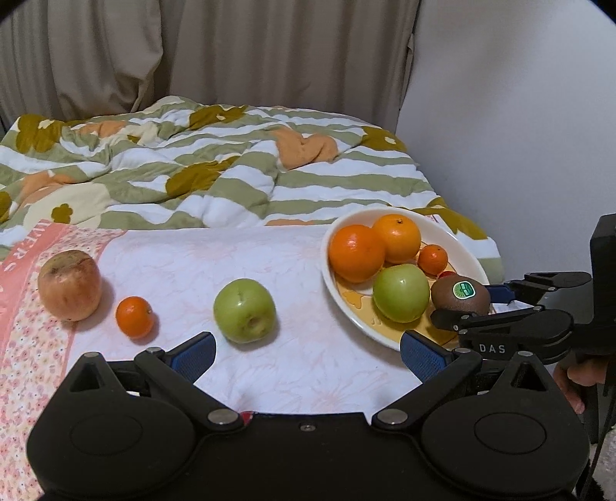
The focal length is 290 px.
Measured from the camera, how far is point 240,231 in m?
0.354

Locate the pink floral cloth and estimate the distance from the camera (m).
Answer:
(269, 251), 0.318 m

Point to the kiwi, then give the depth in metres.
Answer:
[460, 295], 0.233 metres

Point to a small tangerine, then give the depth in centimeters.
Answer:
[134,316], 21.0 centimeters

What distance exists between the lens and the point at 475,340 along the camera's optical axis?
17.1cm

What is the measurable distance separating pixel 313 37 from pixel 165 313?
1291mm

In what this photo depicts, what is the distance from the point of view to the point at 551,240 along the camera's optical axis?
1.793 ft

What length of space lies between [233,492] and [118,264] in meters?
0.311

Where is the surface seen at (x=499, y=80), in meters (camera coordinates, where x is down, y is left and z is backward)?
(-0.576, -0.587, -0.592)

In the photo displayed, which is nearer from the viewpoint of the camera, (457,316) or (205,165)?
(457,316)

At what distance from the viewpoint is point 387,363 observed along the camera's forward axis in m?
0.248

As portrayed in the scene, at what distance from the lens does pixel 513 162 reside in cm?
63.7

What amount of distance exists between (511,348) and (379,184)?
69.8 centimetres

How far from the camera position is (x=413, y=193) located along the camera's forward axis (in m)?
0.767

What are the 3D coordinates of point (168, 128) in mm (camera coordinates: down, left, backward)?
(-495, 495, -849)

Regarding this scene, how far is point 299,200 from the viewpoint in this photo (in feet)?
2.285

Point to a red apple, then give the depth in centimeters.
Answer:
(69, 284), 18.7 centimeters

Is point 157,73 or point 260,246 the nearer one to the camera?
point 260,246

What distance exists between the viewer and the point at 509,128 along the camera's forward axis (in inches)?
24.42

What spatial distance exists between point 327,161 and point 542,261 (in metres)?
0.694

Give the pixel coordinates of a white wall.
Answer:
(519, 115)

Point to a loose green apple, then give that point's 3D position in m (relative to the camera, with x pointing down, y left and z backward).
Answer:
(244, 310), at (0.032, 0.049, -0.217)
